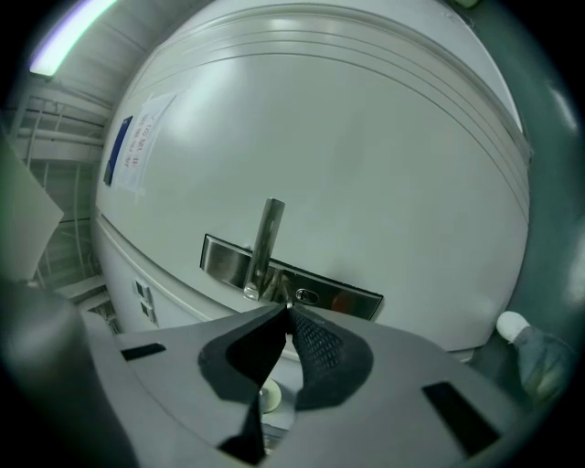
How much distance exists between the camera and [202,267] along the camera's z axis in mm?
238

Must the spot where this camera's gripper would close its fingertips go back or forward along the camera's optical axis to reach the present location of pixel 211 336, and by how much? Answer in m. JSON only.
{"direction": "back", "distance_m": 0.054}

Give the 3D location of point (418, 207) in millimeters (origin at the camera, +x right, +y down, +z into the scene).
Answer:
(208, -50, 180)

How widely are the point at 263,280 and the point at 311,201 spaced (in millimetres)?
130

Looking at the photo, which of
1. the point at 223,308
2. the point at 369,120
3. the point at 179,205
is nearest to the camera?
the point at 369,120

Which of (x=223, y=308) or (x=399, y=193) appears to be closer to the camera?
(x=399, y=193)

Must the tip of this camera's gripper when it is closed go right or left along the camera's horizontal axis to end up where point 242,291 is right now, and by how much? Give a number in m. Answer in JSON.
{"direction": "left", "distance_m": 0.084}

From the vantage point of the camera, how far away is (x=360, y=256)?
203 millimetres

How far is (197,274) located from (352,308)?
30.1 cm

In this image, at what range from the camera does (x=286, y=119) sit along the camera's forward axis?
189 mm

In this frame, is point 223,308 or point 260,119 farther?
point 223,308

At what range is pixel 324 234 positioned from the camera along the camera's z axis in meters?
0.20

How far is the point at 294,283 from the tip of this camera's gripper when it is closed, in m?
0.11

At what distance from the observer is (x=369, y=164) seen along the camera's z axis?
183mm

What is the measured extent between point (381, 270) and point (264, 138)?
0.29m

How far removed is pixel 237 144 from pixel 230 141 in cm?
1.7

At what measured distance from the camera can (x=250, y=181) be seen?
0.687 ft

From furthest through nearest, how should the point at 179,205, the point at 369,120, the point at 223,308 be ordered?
the point at 223,308, the point at 179,205, the point at 369,120

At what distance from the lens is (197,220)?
0.23 m

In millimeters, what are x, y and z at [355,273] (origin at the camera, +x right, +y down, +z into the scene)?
(100, 59, 207)

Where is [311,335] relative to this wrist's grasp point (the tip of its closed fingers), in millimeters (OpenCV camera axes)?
(18, 6, -34)

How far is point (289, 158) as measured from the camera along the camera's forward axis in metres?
0.20

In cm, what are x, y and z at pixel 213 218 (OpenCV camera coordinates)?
(-14.0, -3.2, 22.6)

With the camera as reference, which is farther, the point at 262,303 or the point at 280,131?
the point at 262,303

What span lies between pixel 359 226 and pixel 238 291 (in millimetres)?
237

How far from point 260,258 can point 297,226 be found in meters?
0.08

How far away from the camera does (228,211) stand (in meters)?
0.22
